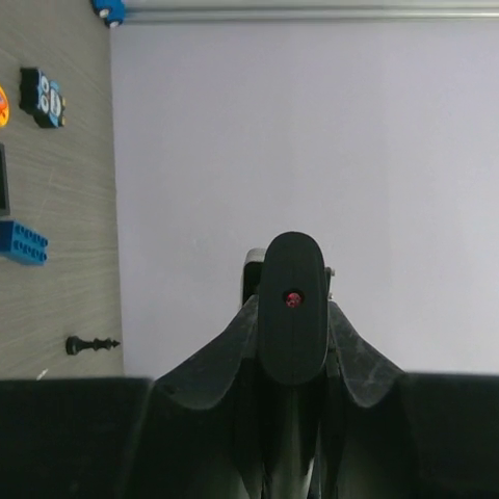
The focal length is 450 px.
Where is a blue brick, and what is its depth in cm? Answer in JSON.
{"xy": [18, 243], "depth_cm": 43.3}
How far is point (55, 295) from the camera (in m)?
0.553
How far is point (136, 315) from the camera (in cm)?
81.4
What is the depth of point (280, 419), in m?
0.089
